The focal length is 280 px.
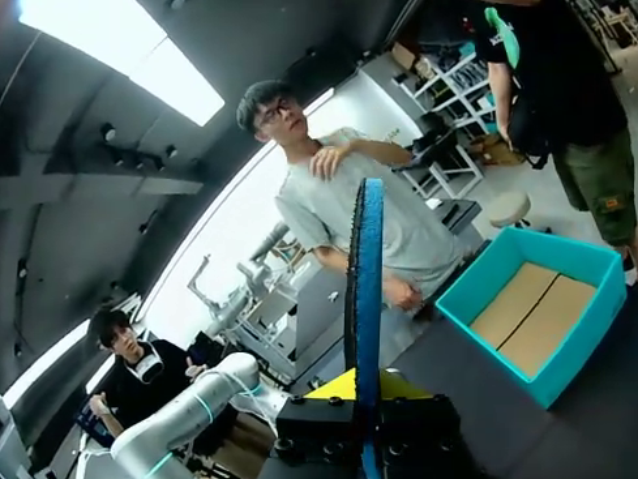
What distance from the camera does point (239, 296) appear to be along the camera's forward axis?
1832 millimetres

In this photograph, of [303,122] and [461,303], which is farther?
[303,122]

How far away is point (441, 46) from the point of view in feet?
8.305

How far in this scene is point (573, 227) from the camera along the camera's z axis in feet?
4.407

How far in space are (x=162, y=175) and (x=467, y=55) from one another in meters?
4.090

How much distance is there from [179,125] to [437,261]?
3.780m

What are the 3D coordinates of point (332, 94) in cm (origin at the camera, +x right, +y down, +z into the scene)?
(12.7, -258.7, 441.8)

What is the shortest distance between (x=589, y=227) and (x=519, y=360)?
164.8cm

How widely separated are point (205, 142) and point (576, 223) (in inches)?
196.85

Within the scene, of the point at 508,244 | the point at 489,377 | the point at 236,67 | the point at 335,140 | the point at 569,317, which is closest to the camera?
the point at 569,317

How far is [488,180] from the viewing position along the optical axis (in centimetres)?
300.0

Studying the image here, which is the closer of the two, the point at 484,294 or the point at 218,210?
the point at 484,294

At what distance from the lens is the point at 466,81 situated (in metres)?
2.840

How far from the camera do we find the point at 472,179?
10.576 feet

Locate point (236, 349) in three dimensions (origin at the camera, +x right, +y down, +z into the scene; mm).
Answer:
(-739, 909, 2157)

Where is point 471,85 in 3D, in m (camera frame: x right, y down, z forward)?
(1.871, -2.124, 2.801)

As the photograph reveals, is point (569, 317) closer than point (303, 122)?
Yes

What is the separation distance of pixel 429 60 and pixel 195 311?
5.747 meters

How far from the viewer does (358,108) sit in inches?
176.71

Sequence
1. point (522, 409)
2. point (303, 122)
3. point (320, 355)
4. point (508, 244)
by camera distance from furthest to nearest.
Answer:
point (320, 355), point (303, 122), point (508, 244), point (522, 409)

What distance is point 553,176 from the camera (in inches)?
75.04

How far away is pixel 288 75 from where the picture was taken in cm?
426.9

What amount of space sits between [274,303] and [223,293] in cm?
111.2
